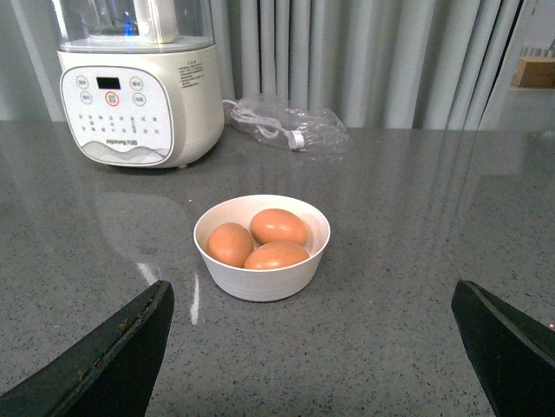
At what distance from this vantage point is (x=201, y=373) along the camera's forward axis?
23.4 cm

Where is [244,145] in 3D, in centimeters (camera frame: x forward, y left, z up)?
(62.1, 6.0, 12.1)

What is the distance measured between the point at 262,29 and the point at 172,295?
0.644 meters

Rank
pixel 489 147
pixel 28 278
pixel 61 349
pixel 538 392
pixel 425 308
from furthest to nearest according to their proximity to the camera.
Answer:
pixel 489 147, pixel 28 278, pixel 425 308, pixel 61 349, pixel 538 392

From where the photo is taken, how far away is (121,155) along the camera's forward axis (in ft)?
1.566

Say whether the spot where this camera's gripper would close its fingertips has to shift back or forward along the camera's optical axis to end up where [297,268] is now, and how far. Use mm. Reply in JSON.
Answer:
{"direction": "forward", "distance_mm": 166}

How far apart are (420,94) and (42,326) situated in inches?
28.12

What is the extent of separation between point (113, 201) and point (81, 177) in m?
0.106

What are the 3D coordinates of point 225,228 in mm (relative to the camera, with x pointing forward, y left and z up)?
(313, 48, -14)

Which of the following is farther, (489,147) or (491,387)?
(489,147)

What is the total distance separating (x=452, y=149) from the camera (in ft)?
1.984

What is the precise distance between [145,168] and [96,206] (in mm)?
115

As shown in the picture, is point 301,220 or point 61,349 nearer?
point 61,349

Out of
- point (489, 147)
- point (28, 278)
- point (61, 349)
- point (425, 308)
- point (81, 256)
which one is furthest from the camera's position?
point (489, 147)

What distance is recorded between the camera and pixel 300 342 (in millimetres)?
255

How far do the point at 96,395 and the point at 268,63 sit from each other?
0.678 m

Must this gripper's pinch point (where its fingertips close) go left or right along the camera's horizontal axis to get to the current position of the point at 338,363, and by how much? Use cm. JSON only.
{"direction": "right", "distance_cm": 3.4}

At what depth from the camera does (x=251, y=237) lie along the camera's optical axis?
31.6cm

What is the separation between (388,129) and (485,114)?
0.196m

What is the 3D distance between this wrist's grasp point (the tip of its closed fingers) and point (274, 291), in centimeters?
18.1

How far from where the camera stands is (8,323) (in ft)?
0.889

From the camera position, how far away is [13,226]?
15.52 inches

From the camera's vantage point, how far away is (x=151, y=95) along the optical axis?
432 millimetres

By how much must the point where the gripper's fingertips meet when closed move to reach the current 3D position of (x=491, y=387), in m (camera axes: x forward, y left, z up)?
(-0.015, -0.045, -0.021)

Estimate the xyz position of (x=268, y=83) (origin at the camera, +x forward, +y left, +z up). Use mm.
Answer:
(683, 20, 255)

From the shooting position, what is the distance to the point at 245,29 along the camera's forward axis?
63.3cm
